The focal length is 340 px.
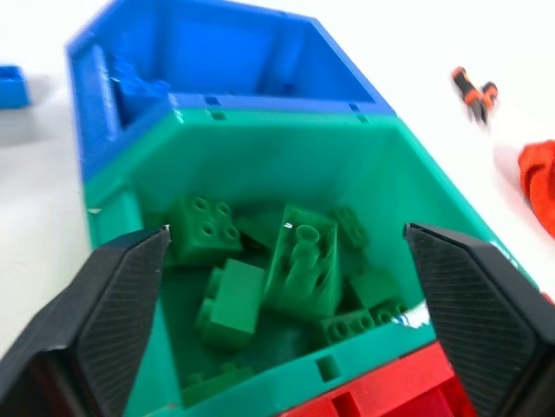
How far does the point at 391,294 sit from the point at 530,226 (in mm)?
233

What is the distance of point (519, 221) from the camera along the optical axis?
0.330m

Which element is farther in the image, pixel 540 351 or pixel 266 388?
pixel 266 388

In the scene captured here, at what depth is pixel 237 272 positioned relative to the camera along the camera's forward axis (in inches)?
6.21

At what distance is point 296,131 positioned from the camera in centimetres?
17.2

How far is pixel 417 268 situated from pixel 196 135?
0.102 meters

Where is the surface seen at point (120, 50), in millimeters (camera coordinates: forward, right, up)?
(219, -98, 101)

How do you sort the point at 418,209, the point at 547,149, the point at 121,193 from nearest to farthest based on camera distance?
the point at 121,193 < the point at 418,209 < the point at 547,149

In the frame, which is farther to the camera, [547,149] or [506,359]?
[547,149]

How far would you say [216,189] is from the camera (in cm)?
18.3

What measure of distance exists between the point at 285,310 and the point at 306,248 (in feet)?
0.108

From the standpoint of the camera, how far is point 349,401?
9.8 cm

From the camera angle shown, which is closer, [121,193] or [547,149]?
[121,193]

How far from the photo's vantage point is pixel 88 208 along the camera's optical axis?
0.502ft

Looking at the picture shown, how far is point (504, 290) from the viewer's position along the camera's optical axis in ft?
0.204

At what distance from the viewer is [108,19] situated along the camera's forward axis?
0.203 m

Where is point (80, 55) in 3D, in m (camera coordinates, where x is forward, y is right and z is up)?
(0.209, -0.119, 0.094)

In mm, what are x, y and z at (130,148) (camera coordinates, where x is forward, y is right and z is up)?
(152, -64, 27)

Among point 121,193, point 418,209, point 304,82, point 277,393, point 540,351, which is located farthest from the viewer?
point 304,82

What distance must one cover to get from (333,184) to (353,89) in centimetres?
6.5

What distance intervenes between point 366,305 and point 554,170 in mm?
297

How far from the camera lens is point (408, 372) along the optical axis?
0.354 feet
